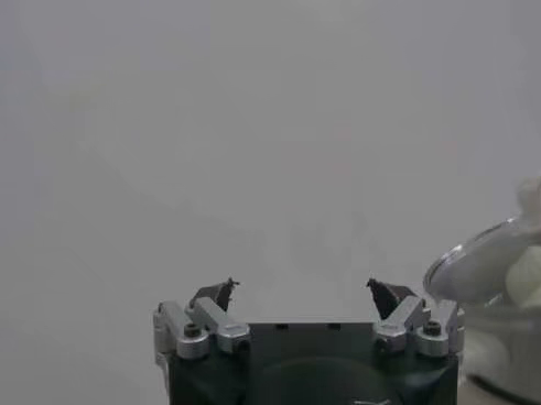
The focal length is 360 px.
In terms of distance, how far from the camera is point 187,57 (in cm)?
54.9

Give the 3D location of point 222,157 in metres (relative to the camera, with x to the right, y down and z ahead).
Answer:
(-0.073, -0.068, 0.554)

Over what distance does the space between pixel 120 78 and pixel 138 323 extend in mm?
360

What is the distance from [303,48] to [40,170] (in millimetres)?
432

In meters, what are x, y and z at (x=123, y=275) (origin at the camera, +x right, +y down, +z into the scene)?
(-0.215, 0.107, 0.537)

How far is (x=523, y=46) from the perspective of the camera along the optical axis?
2.091 ft

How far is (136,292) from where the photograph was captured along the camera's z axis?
539 mm

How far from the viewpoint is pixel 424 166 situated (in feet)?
1.964

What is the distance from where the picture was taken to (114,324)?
21.00 inches

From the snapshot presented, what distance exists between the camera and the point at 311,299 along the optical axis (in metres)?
0.568

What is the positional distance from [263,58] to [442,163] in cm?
34.2

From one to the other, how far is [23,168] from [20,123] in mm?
64

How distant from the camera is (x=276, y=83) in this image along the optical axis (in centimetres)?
56.6

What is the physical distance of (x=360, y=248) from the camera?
0.578 metres

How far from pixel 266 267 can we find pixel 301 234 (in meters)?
0.075

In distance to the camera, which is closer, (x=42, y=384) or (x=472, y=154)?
(x=42, y=384)

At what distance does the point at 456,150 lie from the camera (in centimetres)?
60.8

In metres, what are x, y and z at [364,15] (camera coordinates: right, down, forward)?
(0.154, -0.306, 0.588)

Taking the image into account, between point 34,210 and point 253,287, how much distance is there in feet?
1.100
